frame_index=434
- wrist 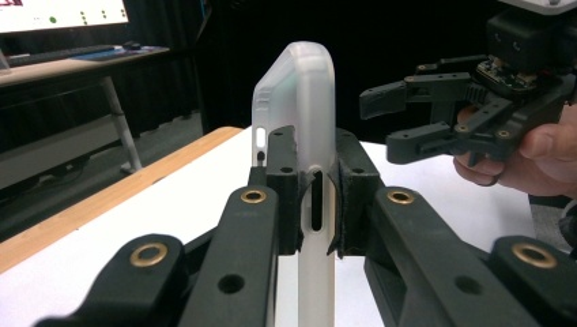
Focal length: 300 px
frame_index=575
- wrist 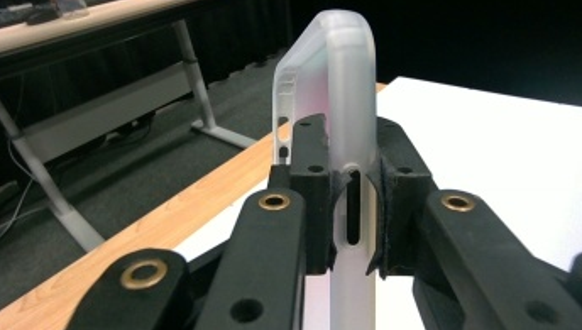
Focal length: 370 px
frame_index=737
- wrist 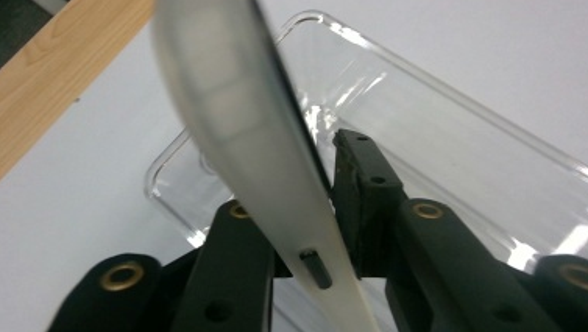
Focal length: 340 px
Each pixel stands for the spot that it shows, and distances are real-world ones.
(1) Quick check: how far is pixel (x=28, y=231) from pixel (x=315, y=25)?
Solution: 22.2cm
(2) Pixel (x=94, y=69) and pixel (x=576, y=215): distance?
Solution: 32.8cm
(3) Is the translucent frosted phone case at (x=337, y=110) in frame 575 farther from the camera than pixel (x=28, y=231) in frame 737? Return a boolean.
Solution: False
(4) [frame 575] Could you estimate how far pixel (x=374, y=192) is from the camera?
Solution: 9.2cm
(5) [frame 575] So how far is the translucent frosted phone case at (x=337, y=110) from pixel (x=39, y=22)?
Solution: 129.9cm
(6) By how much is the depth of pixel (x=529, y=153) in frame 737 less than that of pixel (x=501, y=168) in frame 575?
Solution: 22.0cm
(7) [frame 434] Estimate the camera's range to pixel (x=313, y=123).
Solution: 9.3cm
